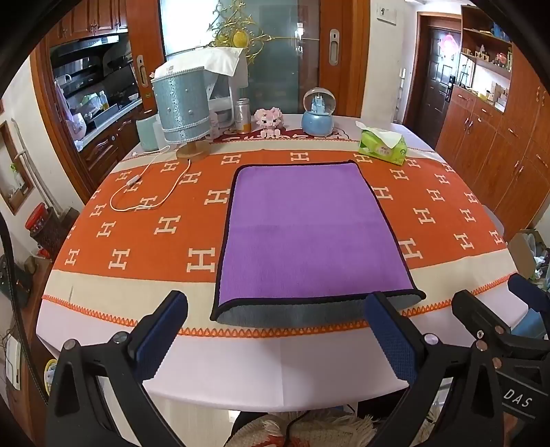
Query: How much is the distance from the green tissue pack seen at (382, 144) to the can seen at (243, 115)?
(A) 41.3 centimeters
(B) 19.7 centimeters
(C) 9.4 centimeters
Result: (A) 41.3 centimeters
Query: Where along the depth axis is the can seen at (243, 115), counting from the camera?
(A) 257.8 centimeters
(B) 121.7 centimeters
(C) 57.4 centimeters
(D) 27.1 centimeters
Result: (C) 57.4 centimeters
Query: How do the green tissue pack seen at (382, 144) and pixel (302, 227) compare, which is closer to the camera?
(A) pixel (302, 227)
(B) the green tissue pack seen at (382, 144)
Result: (A) pixel (302, 227)
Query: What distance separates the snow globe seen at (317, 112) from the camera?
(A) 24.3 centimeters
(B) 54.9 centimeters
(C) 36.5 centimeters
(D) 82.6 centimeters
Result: (B) 54.9 centimeters
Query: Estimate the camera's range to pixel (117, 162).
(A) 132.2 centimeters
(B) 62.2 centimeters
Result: (A) 132.2 centimeters
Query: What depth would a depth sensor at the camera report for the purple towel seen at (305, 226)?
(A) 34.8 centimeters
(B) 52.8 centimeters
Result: (A) 34.8 centimeters
